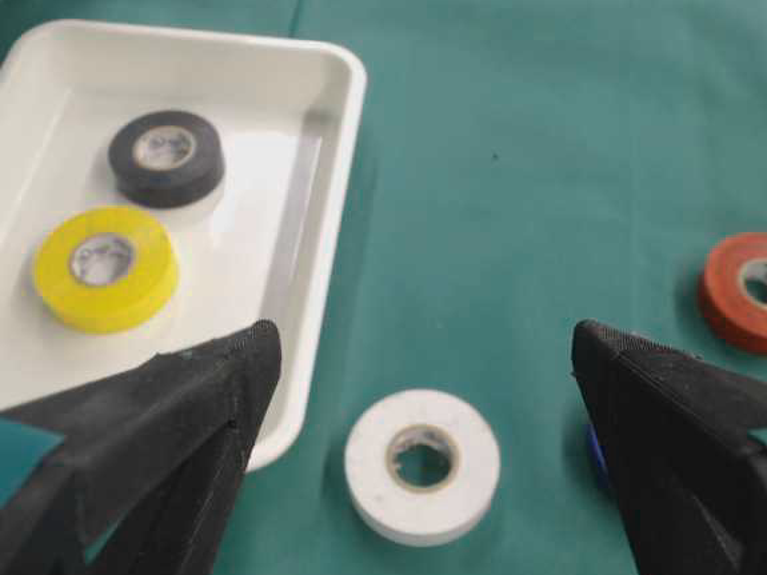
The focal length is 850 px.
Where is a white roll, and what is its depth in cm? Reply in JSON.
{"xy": [416, 516], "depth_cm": 40.0}
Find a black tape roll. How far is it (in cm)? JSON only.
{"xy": [167, 163], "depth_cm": 50.8}
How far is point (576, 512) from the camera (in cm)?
42.3
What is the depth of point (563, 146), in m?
0.557
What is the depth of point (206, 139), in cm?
51.7
